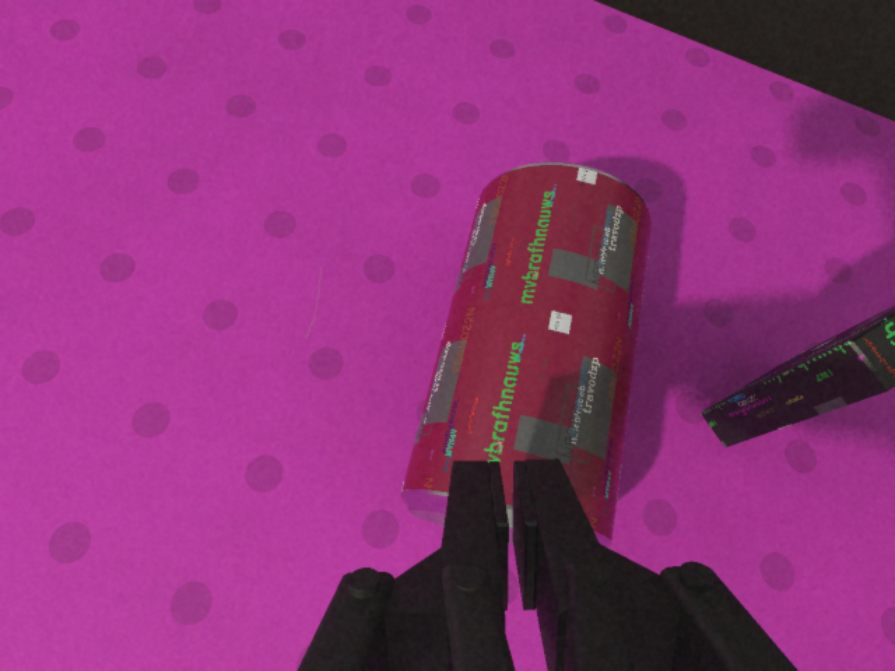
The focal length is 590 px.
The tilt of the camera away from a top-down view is 22 deg.
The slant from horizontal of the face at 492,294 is 40 deg.
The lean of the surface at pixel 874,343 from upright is 90 deg.
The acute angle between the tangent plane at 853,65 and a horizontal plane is 90 deg.
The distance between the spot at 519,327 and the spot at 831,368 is 0.091m.
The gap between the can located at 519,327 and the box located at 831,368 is 0.042m.
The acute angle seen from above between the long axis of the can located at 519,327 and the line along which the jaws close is 75 deg.
